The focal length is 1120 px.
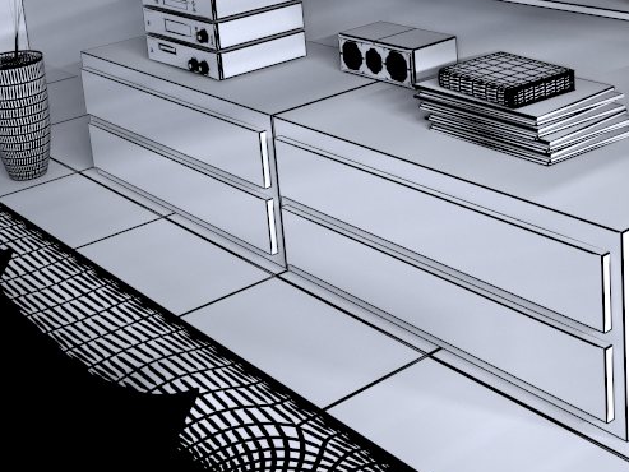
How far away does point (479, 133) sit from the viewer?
264cm

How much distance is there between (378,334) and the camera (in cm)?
282

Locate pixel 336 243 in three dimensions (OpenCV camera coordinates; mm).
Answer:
(55, 15, 2911)

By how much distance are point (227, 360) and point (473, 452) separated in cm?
86

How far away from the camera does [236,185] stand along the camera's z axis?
3241 mm

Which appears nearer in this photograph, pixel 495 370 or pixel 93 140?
pixel 495 370

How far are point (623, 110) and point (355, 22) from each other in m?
1.10

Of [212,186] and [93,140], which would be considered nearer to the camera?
[212,186]

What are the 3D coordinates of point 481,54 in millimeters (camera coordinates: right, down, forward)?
(464, -498, 3086)

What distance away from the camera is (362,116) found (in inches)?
115

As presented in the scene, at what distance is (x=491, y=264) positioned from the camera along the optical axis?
2460mm

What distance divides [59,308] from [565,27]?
1547mm

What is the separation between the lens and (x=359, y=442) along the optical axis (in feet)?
4.82

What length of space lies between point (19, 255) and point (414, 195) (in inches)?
36.7

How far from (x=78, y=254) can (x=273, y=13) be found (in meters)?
1.52

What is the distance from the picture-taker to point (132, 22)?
184 inches

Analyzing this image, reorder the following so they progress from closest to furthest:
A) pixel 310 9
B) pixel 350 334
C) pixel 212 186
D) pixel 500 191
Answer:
1. pixel 500 191
2. pixel 350 334
3. pixel 212 186
4. pixel 310 9

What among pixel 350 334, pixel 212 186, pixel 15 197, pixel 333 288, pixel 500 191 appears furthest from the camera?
pixel 15 197

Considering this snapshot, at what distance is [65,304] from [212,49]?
5.13 ft

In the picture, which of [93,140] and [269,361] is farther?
[93,140]

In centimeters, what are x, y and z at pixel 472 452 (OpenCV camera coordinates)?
(32, 42, 237)

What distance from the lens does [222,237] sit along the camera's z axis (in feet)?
11.2

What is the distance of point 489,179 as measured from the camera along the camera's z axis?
2.47 metres
